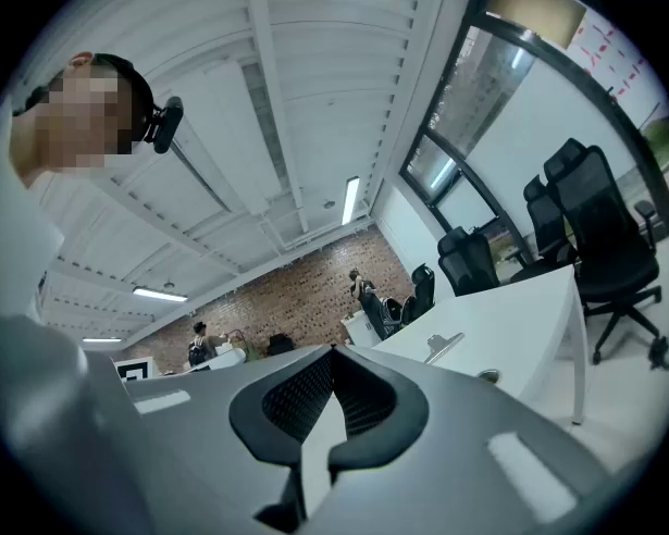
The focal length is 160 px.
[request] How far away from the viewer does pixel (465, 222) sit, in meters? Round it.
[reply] 1.95 meters.
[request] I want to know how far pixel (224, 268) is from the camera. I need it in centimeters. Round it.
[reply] 283 centimeters.
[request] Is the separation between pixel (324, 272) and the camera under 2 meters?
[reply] No.
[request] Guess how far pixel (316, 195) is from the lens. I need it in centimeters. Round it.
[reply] 261 centimeters.
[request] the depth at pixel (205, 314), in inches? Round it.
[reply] 122 inches.
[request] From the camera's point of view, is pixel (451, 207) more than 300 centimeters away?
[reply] No.
